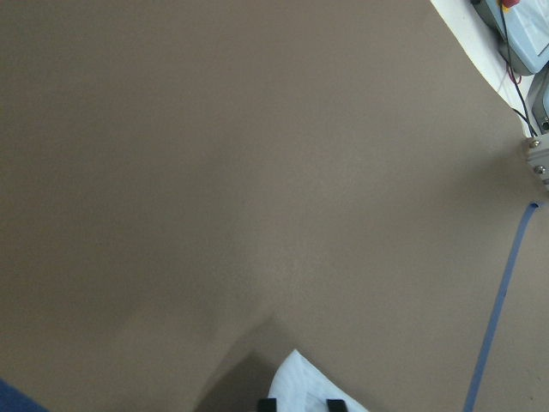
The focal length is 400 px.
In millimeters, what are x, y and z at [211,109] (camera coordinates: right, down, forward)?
(-35, -55, 221)

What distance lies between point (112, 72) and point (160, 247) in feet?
0.293

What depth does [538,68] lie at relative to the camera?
618 mm

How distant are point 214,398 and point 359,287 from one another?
0.366 feet

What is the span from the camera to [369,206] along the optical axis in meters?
0.272

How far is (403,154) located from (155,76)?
18.6cm

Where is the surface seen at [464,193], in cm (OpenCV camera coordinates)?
(15.8, -1.2, 33.2)

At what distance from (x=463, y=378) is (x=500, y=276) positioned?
0.318 feet

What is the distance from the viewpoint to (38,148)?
173 mm

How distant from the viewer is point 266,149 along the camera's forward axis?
9.29 inches

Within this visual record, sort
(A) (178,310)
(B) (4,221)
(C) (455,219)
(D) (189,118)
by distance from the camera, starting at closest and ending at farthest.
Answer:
(B) (4,221)
(A) (178,310)
(D) (189,118)
(C) (455,219)

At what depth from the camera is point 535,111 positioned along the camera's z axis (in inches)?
25.27

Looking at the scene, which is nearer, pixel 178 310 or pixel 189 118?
pixel 178 310

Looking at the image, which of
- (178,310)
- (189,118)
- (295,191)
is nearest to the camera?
(178,310)

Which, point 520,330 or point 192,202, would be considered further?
point 520,330

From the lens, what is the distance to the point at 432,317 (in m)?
0.285

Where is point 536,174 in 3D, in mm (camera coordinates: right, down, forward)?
(256, -33, 389)

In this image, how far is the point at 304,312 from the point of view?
0.229 metres

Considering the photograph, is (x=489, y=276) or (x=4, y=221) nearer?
(x=4, y=221)

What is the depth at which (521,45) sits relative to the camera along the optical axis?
1.980 feet

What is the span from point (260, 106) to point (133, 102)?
0.074 metres

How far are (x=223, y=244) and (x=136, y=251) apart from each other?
44 millimetres

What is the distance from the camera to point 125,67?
20.0 cm
